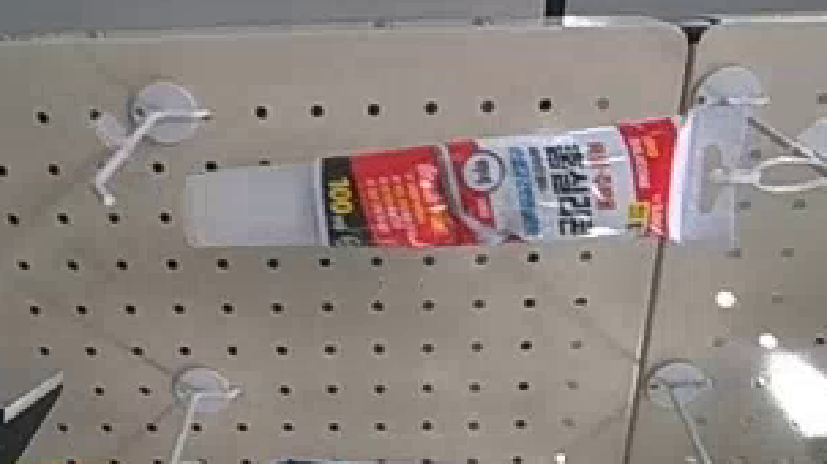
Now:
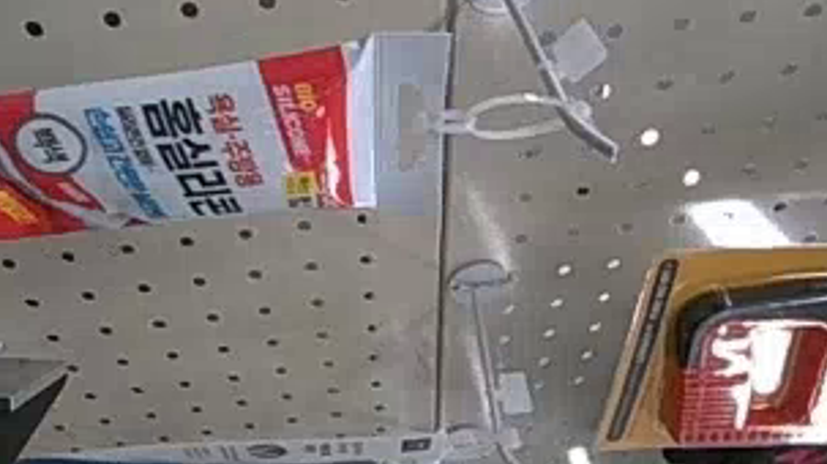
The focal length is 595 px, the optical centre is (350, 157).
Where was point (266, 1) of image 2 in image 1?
[547, 105]
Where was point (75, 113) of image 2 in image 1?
[503, 150]
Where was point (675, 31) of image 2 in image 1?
out of view
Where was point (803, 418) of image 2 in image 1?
out of view
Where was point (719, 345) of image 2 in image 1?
out of view
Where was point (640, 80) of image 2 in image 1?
out of view
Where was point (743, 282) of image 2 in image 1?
out of view
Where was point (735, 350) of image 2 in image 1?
out of view
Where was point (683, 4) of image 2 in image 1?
out of view
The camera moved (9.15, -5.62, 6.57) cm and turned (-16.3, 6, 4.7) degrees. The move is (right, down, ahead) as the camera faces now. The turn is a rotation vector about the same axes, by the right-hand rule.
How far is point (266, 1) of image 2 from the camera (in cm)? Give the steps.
Match in image 1: (547, 105)
Lens distortion: small
With the camera's turn undone = (547, 105) rotated by (16.3, -6, -4.7) degrees = (479, -85)
Parallax in x = 479 - 266 = 213 px
Pixels from centre = 479 - 350 = 129 px
Depth = (focal length * move right - pixels from centre * move ahead) / parallax = (595 * 9.15 - 129 * 6.57) / 213 = (5444.25 - 847.53) / 213 = 4596.72 / 213 = 21.6 cm
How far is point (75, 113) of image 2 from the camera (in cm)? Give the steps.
Match in image 1: (503, 150)
Lens distortion: small
With the camera's turn undone = (503, 150) rotated by (16.3, -6, -4.7) degrees = (435, -33)
Parallax in x = 435 - 75 = 360 px
Pixels from centre = 435 - 350 = 85 px
Depth = (focal length * move right - pixels from centre * move ahead) / parallax = (595 * 9.15 - 85 * 6.57) / 360 = (5444.25 - 558.45) / 360 = 4885.8 / 360 = 13.6 cm
